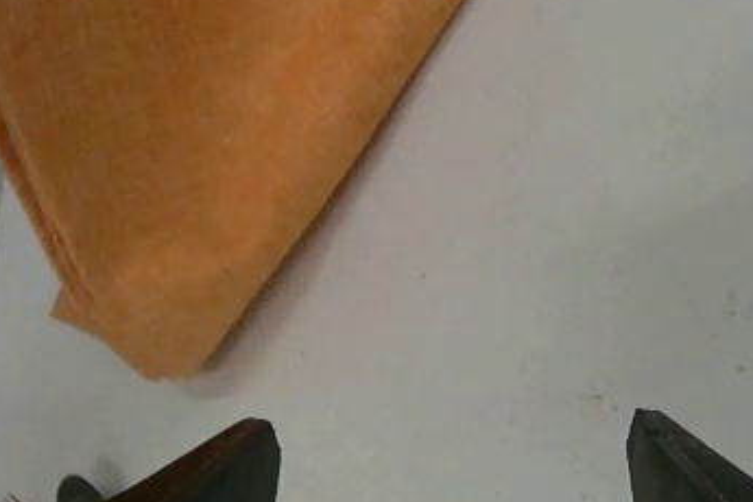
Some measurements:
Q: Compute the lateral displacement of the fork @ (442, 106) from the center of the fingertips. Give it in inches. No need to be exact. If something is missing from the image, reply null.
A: null
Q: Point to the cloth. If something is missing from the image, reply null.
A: (197, 33)
